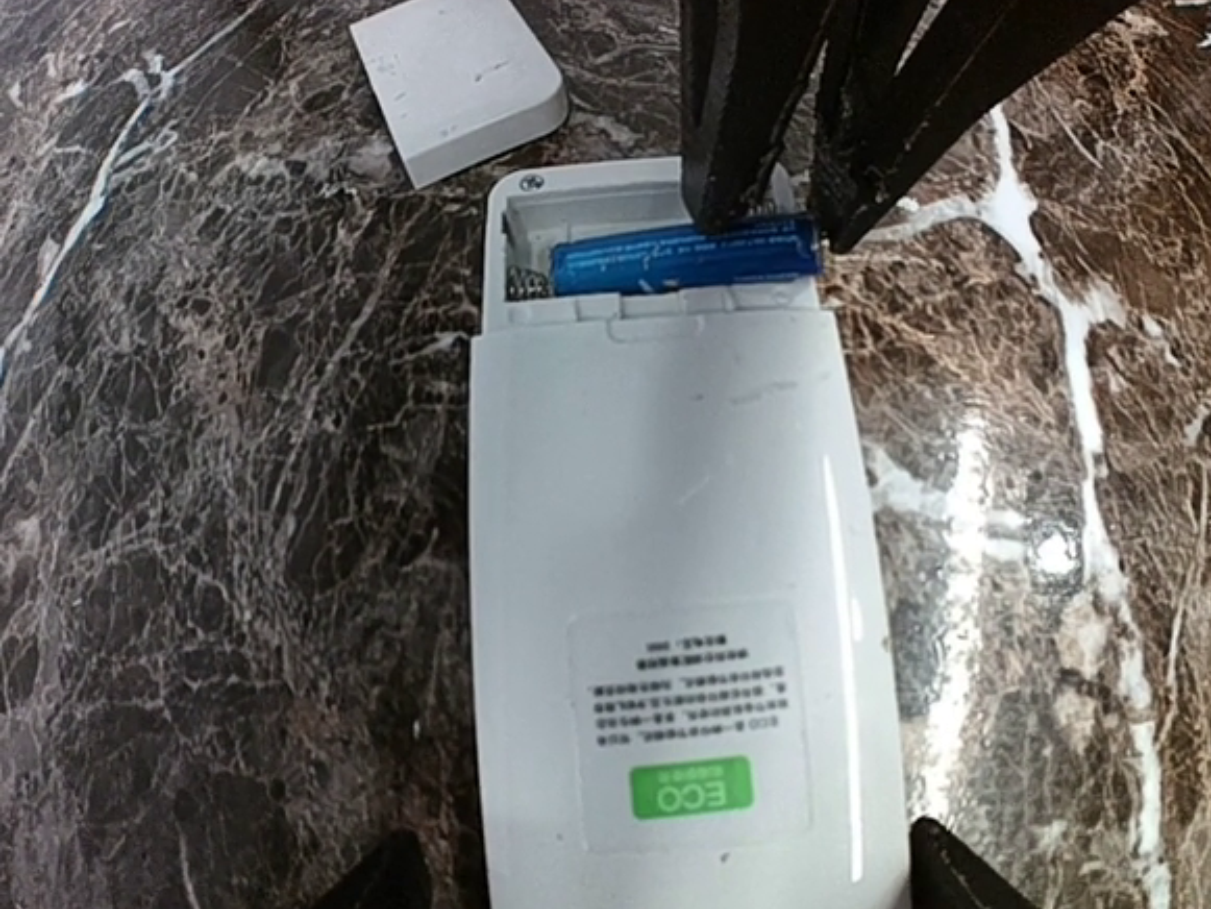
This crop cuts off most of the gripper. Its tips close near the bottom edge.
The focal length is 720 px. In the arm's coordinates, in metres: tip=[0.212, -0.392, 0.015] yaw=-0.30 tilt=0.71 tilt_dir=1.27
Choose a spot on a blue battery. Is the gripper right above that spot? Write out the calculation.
Blue battery: pixel (655, 261)
Spot straight below the gripper: (666, 867)
Gap right in the picture ≈ 0.000 m
Gap up in the picture ≈ 0.088 m
Picture right, in the arm's axes = (cos(yaw), sin(yaw)) = (cos(-0.30), sin(-0.30)) = (0.955, -0.296)
Picture up, in the arm's axes = (-sin(yaw), cos(yaw)) = (0.296, 0.955)
Move = gap right × picture right + gap up × picture up = 0.000 × (0.955, -0.296) + 0.088 × (0.296, 0.955) = (0.026, 0.084) m
New position = tip + move = (0.212, -0.392) + (0.026, 0.084) = (0.238, -0.308) m
Distance to move = √(0.026² + 0.084²) = 0.088 m
Lined up (within 0.02 m)? 0.088 ≥ 0.02, so no
